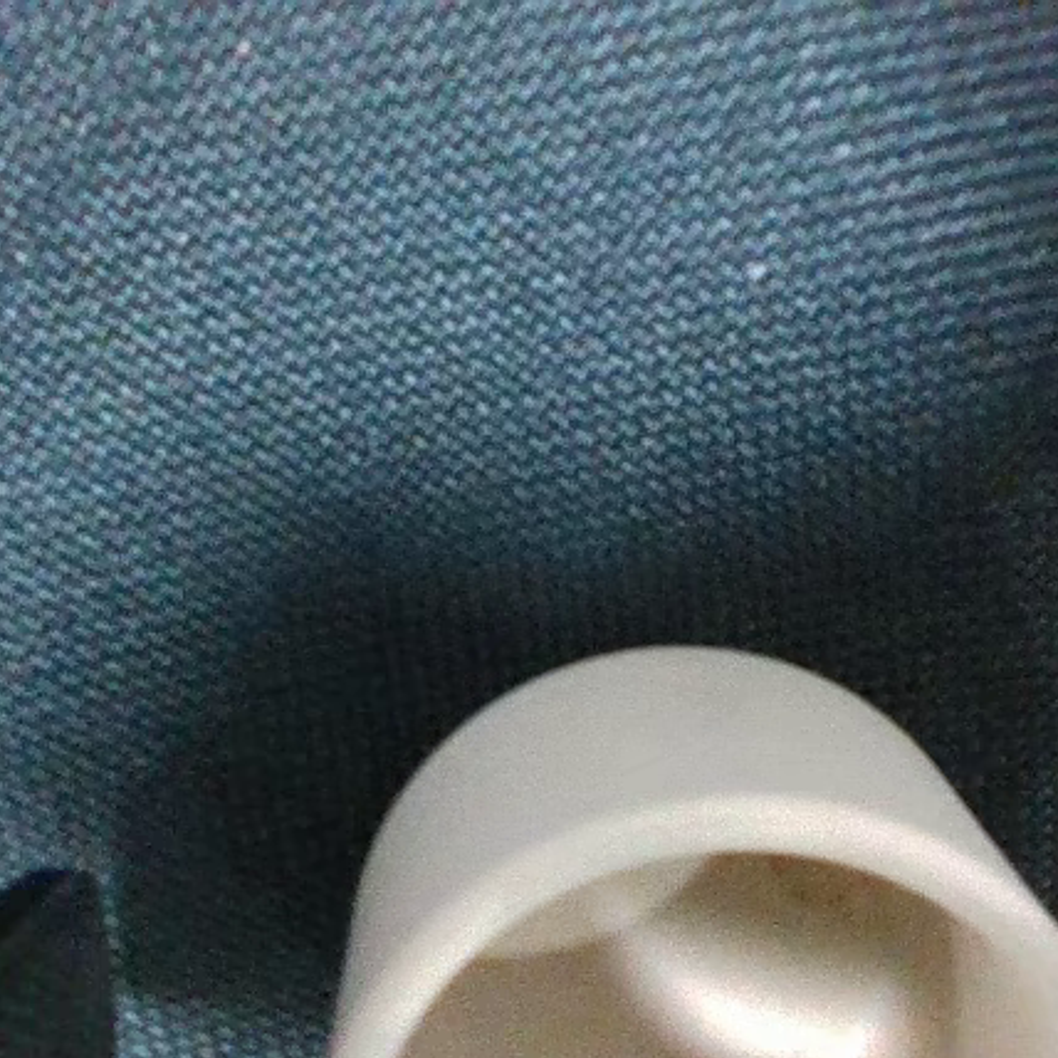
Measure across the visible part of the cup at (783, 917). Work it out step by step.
True size ≈ 4.9 cm
Edge pixels: (354, 917), (1049, 917)
Size in pixels = 1049 - 354 = 695 px
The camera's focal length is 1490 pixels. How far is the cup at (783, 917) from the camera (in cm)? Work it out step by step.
Distance from the camera = focal length * true size / size in pixels = 1490 * 4.9 / 695 = 10.5 cm
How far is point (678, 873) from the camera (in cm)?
13.6
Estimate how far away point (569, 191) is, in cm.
12.1
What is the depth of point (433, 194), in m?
0.12
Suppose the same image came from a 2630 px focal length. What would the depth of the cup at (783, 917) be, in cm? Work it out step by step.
Distance from the camera = focal length * true size / size in pixels = 2630 * 4.9 / 695 = 18.5 cm
